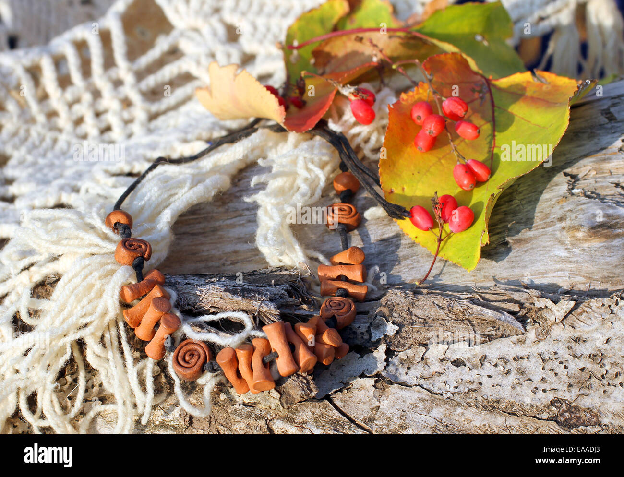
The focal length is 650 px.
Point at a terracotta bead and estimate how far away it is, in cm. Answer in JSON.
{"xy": [281, 348], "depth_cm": 29.1}
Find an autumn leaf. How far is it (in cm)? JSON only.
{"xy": [501, 131], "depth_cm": 34.8}
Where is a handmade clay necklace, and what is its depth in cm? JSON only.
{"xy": [280, 331], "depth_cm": 29.5}
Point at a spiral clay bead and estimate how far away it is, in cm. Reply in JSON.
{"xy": [191, 359], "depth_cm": 29.9}
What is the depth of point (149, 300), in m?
0.31
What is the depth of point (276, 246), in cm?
33.8
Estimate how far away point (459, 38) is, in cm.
41.7
